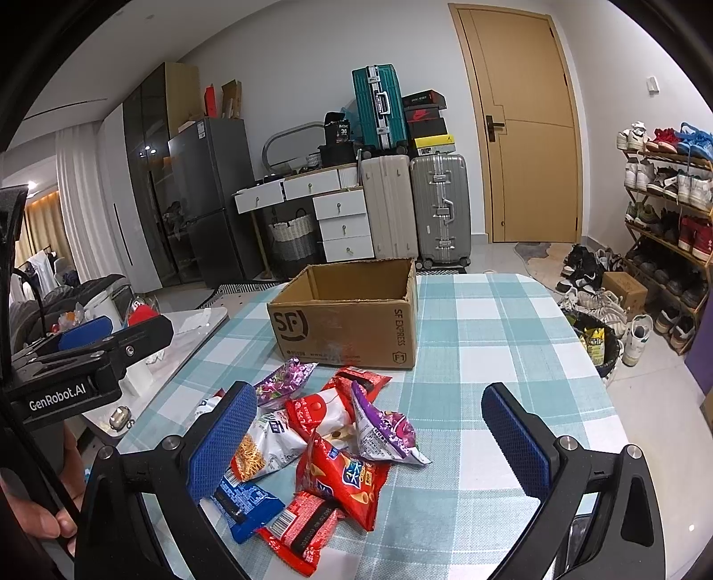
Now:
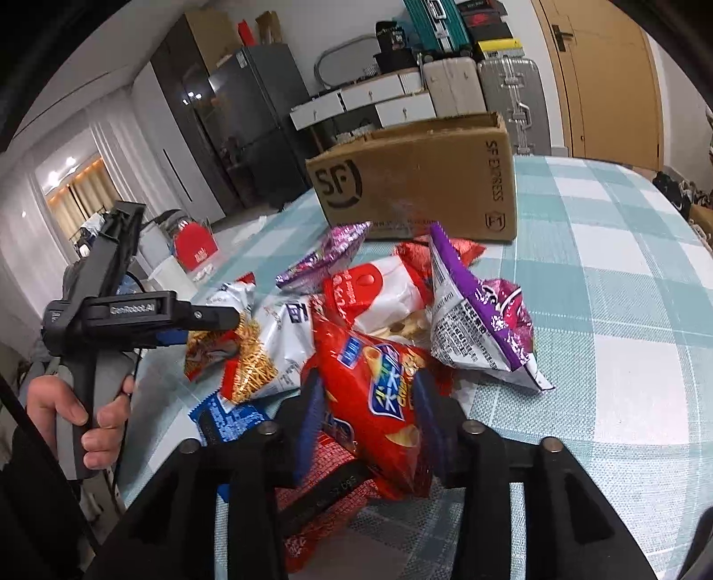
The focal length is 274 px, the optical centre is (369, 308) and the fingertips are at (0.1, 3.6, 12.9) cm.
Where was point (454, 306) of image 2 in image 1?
[369, 431]
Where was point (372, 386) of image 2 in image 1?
[344, 469]
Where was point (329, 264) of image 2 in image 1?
[291, 393]
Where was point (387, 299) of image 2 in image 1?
[330, 419]
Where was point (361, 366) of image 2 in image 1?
[339, 459]
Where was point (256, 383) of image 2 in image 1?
[255, 469]
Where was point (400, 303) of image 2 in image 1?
[338, 421]
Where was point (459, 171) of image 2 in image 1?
[375, 327]
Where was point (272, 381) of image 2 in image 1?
[263, 467]
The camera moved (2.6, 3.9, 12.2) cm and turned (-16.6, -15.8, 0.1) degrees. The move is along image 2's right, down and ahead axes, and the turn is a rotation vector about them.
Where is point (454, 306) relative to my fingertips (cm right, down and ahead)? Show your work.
Same point in image 1: (369, 431)
Lens distortion: too large to triangulate
Depth: about 11.9 cm
Right of the camera = (x - centre x) * depth / focal length = (454 - 369) * 11.9 / 274 = 3.7 cm
Down from the camera = (y - centre y) * depth / focal length = (306 - 308) * 11.9 / 274 = -0.1 cm
From the fingertips = (right, down, depth) - fingertips = (3.7, -0.1, 11.9) - (0.1, 3.6, 12.9) = (3.6, -3.7, -1.0) cm
Is that point where the fingertips would close? no
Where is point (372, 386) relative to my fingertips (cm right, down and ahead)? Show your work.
Same point in image 1: (344, 469)
Lens distortion: too large to triangulate
Depth: about 10.9 cm
Right of the camera = (x - centre x) * depth / focal length = (372 - 369) * 10.9 / 274 = 0.1 cm
Down from the camera = (y - centre y) * depth / focal length = (386 - 308) * 10.9 / 274 = 3.1 cm
From the fingertips = (right, down, depth) - fingertips = (0.1, 3.1, 10.9) - (0.1, 3.6, 12.9) = (0.0, -0.5, -2.0) cm
Is that point where the fingertips would close? yes
